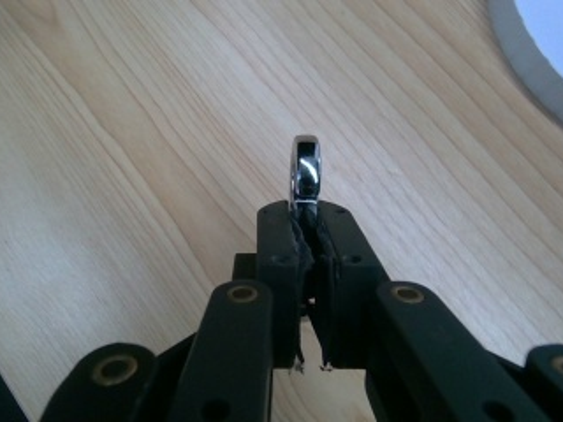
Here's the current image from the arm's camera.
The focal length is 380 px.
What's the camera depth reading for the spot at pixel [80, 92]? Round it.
17 cm
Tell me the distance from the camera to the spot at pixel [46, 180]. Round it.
16 cm
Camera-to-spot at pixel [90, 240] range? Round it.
16 cm
